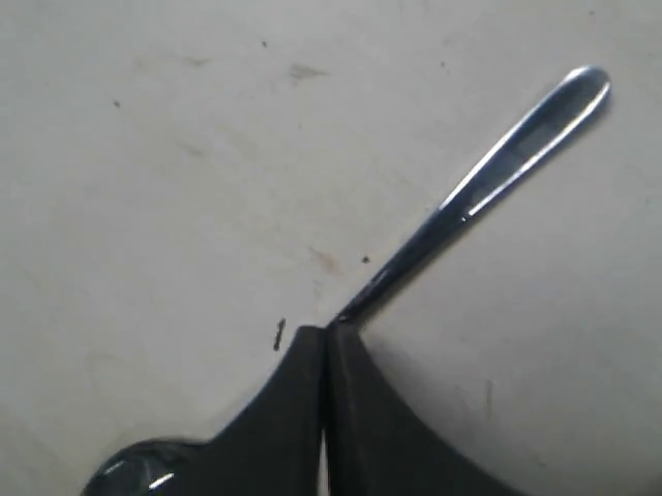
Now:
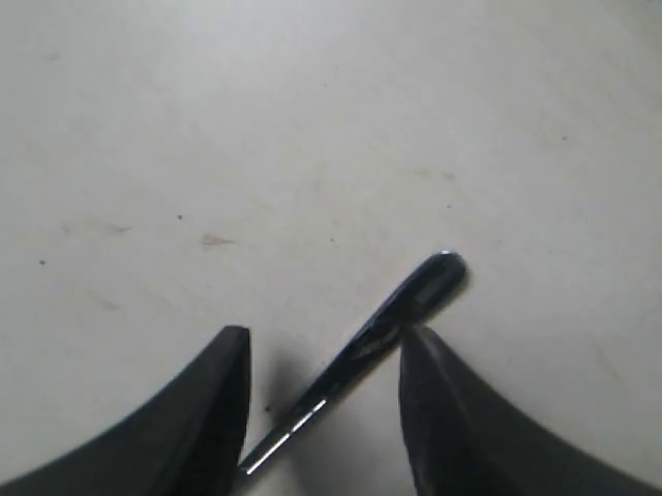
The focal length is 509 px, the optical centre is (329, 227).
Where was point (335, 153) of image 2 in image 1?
out of view
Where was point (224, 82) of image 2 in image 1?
out of view
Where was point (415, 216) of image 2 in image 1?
[549, 30]
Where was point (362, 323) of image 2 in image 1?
[475, 164]
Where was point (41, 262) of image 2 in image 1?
[115, 104]
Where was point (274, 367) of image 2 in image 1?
[372, 215]
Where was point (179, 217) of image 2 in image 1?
[263, 44]
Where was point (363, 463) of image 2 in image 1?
[469, 315]
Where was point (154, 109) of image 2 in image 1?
out of view
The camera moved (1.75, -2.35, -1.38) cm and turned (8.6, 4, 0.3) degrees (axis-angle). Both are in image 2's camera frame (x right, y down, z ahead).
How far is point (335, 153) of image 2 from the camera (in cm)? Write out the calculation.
Match in image 1: out of view, so can't triangulate
Depth by eye ~ 14.1 cm
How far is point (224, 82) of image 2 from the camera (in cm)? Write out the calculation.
Match in image 1: out of view, so can't triangulate
Depth by eye ~ 14.5 cm
